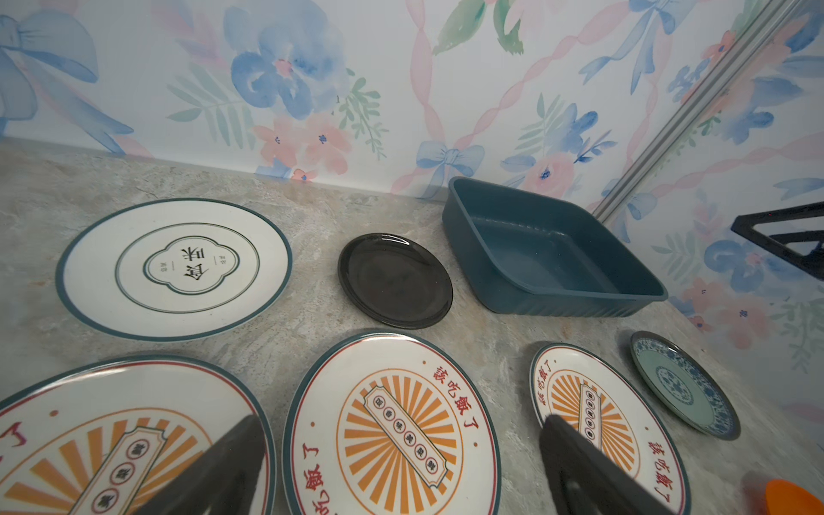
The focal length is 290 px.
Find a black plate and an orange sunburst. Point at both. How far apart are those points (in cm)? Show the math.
Black plate: at (396, 283), depth ≈ 36.9 cm
Orange sunburst: at (387, 483), depth ≈ 22.1 cm
Gap across the image ≈ 13.4 cm
Depth gap = 36.9 - 22.1 = 14.8 cm
Straight-line distance = sqrt(gap across the image^2 + depth gap^2) = sqrt(13.4^2 + 14.8^2) = 20.0 cm
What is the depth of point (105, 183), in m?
0.330
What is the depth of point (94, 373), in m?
0.198
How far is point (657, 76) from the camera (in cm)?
57.3
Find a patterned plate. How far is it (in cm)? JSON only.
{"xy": [676, 378], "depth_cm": 43.0}
